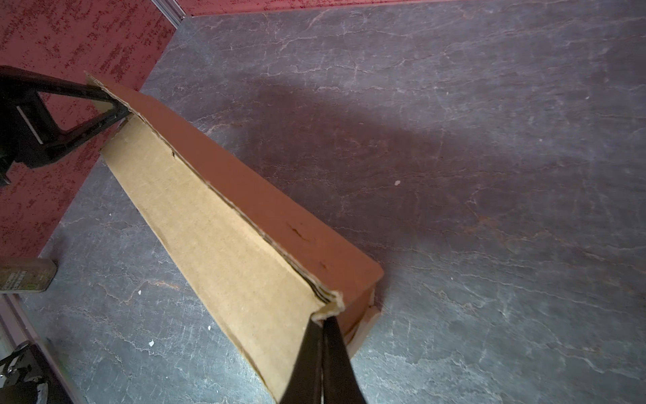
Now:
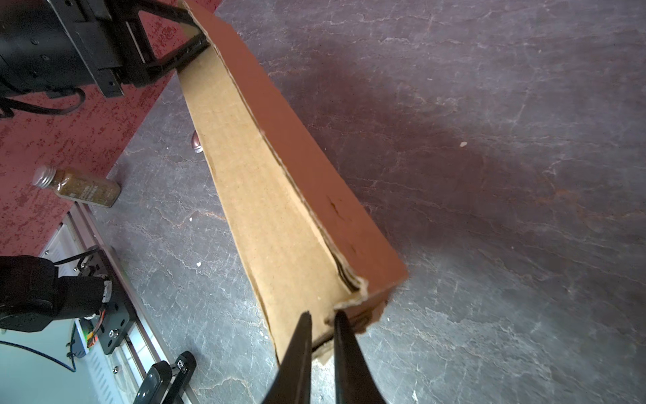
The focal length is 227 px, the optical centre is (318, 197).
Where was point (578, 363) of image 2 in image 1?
[522, 385]
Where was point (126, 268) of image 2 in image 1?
[65, 362]
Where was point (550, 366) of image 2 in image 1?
[500, 393]
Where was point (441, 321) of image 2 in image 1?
[400, 365]
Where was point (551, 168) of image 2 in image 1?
[472, 198]
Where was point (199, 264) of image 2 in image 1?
[151, 343]
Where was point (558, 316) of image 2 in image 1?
[499, 341]
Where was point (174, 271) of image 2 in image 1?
[124, 356]
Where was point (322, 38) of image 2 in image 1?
[261, 90]
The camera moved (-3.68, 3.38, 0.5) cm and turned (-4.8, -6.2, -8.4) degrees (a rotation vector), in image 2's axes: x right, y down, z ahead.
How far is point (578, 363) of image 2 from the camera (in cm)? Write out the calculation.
In image 1: (522, 385)
Lens distortion: small, but non-square pixels can throw off triangulation
Depth by eye ≈ 18.0 cm
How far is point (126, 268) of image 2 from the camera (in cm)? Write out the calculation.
In image 1: (65, 362)
Lens distortion: small, but non-square pixels can throw off triangulation
Depth by eye ≈ 42.4 cm
